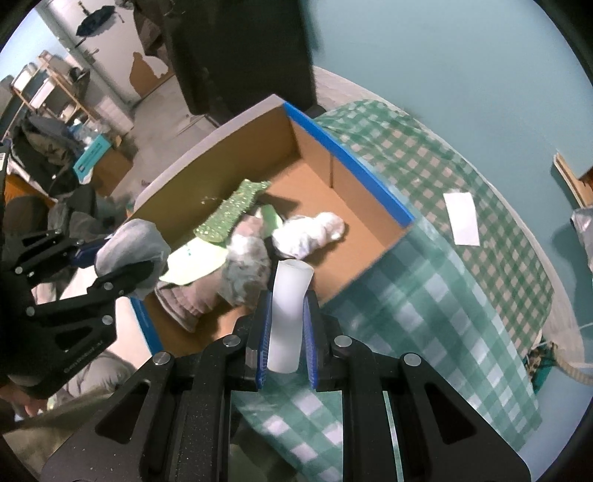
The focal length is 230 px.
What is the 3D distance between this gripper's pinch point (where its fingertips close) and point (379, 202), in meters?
0.16

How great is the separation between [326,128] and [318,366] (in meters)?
0.83

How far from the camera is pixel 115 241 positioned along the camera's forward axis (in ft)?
0.45

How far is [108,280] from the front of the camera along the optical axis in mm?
118

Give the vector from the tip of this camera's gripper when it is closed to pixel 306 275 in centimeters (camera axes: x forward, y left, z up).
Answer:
(-1.4, -0.9, 1.8)

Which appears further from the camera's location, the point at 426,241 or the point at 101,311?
the point at 426,241

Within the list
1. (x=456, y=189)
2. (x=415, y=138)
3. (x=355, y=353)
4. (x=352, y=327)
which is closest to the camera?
(x=355, y=353)

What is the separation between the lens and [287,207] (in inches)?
13.24

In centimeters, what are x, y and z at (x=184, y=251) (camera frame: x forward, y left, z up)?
(29.8, 14.5, -1.6)

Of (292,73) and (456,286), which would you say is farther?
(292,73)

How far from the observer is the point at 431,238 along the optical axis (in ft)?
0.93

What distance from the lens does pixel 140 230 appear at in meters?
0.14

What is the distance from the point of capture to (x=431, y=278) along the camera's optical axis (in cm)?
27.0

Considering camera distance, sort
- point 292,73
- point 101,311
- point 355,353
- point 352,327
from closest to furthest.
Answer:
point 355,353 → point 101,311 → point 352,327 → point 292,73

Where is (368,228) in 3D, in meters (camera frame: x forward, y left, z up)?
(0.306, -0.113, 0.015)

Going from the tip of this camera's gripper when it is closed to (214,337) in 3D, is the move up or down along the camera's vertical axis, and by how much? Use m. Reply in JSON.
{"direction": "down", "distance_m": 0.104}

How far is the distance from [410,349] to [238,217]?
280 mm

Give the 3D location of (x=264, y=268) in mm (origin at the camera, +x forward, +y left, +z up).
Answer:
(249, 25, -32)

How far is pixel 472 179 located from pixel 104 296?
92.0cm

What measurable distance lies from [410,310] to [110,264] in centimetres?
33.2

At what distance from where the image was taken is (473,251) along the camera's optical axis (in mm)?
548

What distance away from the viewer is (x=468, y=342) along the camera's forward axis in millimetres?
229

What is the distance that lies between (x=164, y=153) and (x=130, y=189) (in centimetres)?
37.6

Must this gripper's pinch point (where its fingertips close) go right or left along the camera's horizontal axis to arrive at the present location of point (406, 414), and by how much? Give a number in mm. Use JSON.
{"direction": "right", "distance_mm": 33}

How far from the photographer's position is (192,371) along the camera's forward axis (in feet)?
0.20

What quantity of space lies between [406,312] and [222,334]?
254 mm

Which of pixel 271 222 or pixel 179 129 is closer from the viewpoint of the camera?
pixel 271 222
